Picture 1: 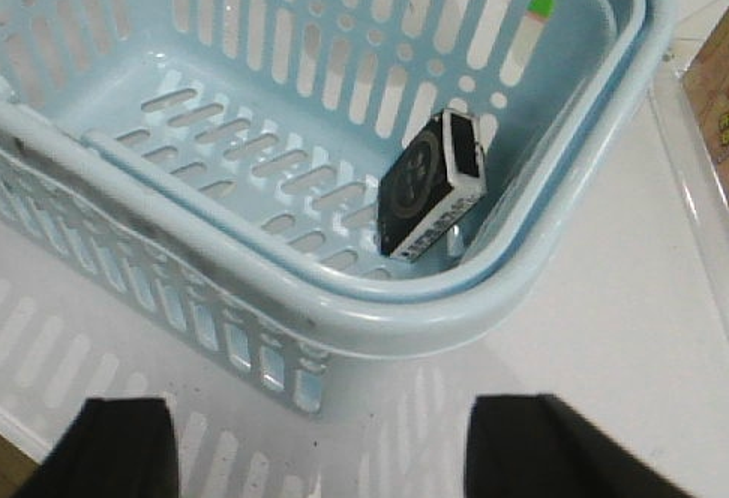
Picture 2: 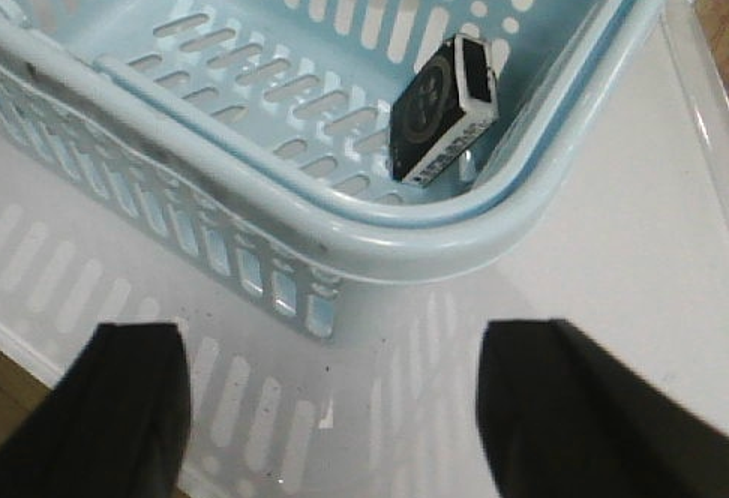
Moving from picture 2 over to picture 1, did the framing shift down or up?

up

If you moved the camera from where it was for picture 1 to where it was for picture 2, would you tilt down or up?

down

